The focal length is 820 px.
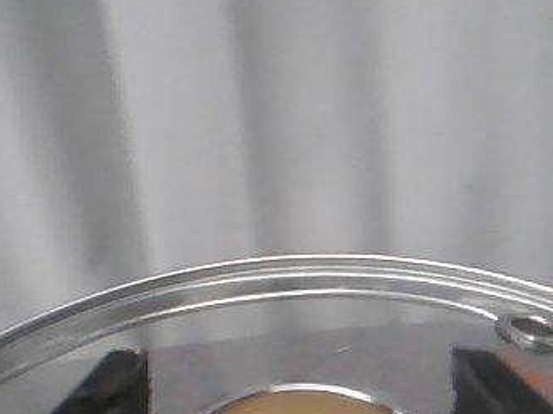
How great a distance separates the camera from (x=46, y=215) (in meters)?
0.547

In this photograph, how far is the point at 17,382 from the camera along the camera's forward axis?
0.679 feet

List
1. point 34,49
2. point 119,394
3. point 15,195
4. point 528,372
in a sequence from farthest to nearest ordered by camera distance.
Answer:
1. point 15,195
2. point 34,49
3. point 528,372
4. point 119,394

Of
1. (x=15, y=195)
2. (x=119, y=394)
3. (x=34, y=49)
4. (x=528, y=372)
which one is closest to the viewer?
(x=119, y=394)

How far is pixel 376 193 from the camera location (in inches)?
22.26

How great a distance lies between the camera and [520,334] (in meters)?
0.197

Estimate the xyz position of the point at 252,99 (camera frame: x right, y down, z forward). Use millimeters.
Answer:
(-15, -67, 515)

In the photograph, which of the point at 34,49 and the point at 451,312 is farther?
the point at 34,49

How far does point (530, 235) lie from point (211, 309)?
389 mm

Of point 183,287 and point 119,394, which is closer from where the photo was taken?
point 119,394

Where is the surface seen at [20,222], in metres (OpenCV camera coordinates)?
(-0.169, 0.010, 0.552)

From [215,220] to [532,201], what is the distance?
0.210 meters

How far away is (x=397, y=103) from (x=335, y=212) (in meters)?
0.087

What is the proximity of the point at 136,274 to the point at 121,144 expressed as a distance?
10.1 centimetres

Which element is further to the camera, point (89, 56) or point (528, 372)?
point (89, 56)

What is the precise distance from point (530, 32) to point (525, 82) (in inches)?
1.24

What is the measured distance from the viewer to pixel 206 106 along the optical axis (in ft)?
1.668

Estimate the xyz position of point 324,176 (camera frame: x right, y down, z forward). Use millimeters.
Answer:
(32, -20, 554)

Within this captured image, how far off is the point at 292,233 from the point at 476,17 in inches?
7.39

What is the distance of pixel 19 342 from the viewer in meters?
0.202

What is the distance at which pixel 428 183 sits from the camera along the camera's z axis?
0.549 metres

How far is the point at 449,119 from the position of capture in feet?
1.721

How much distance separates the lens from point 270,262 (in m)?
0.219
